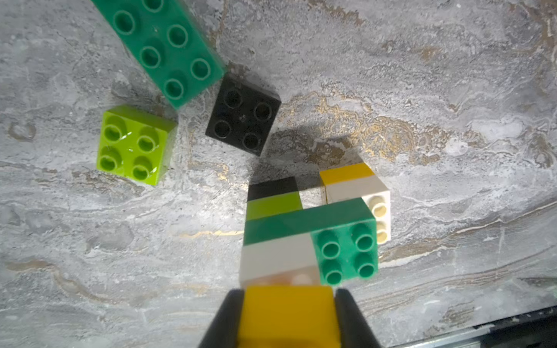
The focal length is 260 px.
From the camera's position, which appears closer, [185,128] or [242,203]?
[185,128]

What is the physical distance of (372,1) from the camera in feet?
0.441

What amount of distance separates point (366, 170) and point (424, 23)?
85mm

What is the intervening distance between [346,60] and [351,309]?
121mm

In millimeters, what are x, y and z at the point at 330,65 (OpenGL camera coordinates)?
(30, 59, -146)

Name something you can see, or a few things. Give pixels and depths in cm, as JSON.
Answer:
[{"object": "black square brick", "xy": [243, 115], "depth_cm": 13.7}, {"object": "long dark green brick", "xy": [151, 22], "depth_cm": 11.8}, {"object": "lime square brick", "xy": [135, 145], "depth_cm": 13.8}]

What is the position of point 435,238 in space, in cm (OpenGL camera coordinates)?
(12.5, -4.7, -20.0)

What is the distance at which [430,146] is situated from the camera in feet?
0.554

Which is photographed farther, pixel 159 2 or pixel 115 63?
pixel 115 63

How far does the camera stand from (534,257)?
0.214 m

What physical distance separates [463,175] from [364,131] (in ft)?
0.275

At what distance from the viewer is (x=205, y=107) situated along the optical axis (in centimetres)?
15.3

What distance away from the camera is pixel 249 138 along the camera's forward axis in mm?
142

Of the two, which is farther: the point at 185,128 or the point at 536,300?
the point at 536,300

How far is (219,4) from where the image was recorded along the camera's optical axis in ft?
0.436

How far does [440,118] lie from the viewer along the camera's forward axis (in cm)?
16.2

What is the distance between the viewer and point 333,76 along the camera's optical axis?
0.488 feet

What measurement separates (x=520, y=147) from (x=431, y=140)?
0.221 feet
